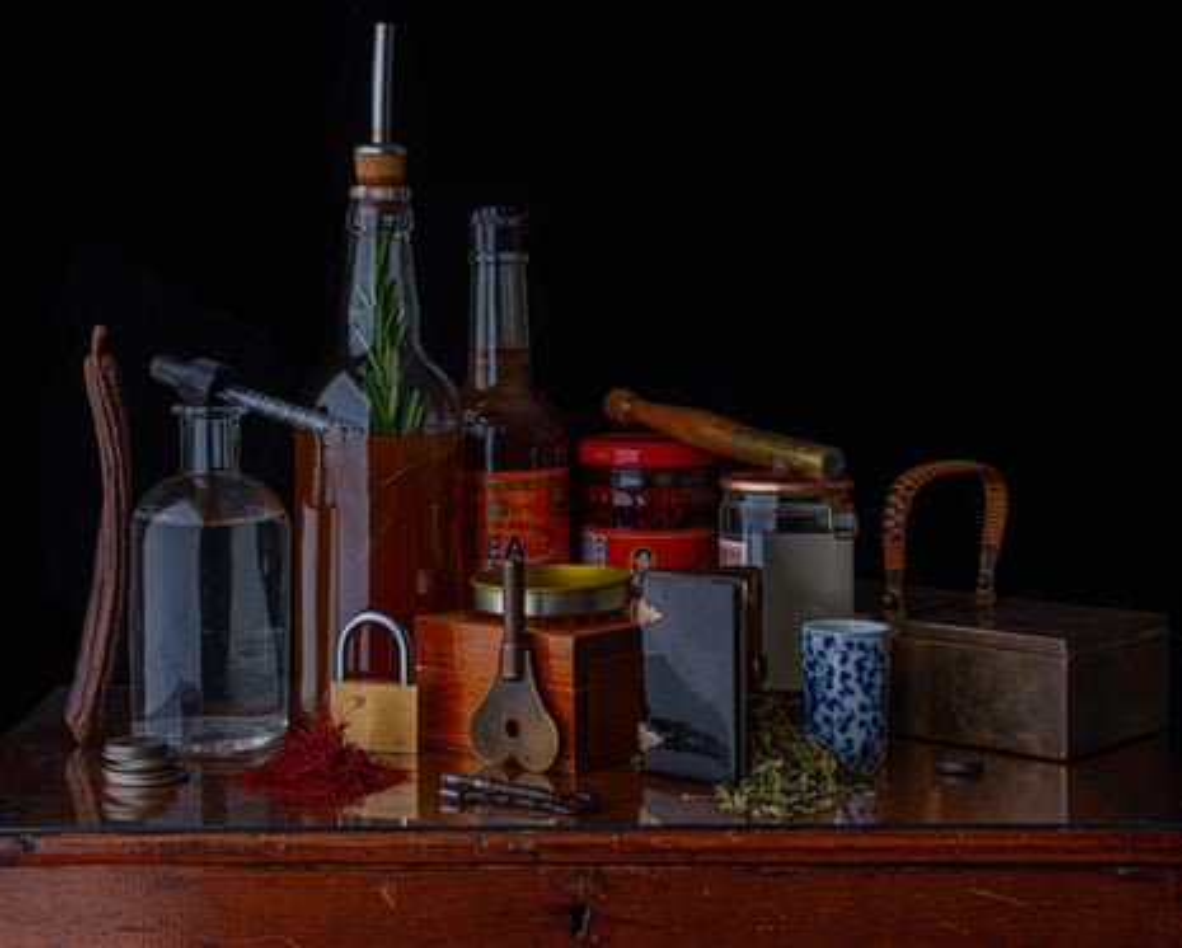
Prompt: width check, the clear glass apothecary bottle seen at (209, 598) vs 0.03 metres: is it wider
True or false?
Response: true

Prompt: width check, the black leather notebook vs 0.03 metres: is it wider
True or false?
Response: true

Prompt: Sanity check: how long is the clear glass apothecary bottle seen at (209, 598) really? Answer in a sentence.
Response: The longest side of the clear glass apothecary bottle seen at (209, 598) is approximately 0.16 metres.

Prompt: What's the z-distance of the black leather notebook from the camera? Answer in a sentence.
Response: The picture puts the black leather notebook at a depth of 1.32 metres.

